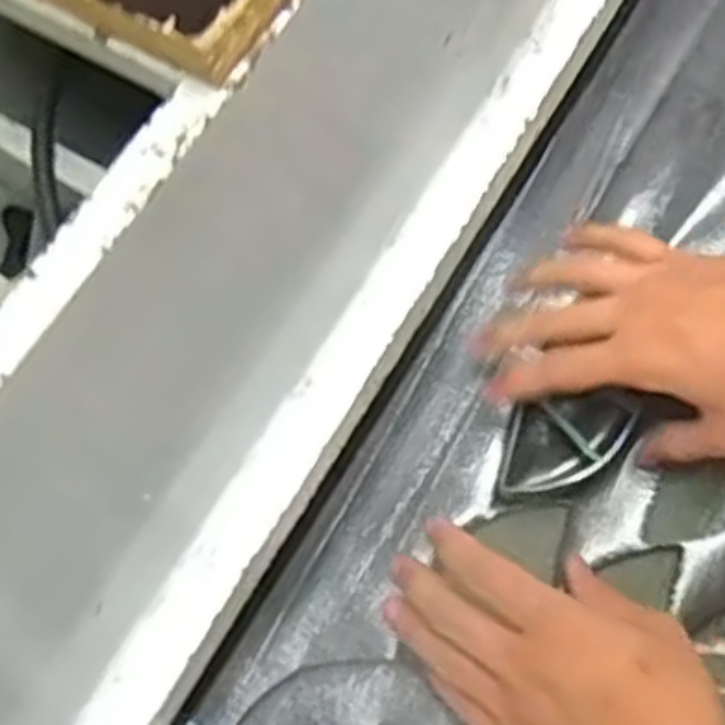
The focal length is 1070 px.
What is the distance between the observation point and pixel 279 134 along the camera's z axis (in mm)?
563

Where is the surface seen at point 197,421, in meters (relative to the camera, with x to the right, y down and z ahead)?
(-0.083, 0.029, 0.588)

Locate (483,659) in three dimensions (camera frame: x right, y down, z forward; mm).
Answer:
(55, 129, 480)

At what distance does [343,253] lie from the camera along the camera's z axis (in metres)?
0.585

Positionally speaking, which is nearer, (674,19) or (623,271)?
(623,271)

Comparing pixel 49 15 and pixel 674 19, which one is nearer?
pixel 49 15

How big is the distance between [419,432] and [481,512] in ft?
0.177

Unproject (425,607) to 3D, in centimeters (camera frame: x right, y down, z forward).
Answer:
(3.1, 11.2, 50.8)

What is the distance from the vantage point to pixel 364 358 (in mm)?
511

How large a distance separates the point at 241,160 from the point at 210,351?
0.102 meters

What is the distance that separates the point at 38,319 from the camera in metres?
0.313

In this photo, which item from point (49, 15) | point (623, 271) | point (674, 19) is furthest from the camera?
point (674, 19)

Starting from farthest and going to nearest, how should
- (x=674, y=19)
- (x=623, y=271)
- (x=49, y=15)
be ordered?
(x=674, y=19) > (x=623, y=271) > (x=49, y=15)

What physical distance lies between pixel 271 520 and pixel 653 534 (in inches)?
7.55

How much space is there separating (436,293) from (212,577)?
0.163 metres

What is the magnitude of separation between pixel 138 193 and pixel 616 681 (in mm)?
278

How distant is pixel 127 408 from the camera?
0.577 metres

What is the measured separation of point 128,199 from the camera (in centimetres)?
32.0

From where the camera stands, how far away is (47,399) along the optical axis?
0.564m

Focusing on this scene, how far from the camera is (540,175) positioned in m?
0.621

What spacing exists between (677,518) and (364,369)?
18.1 cm

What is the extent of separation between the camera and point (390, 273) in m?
0.516
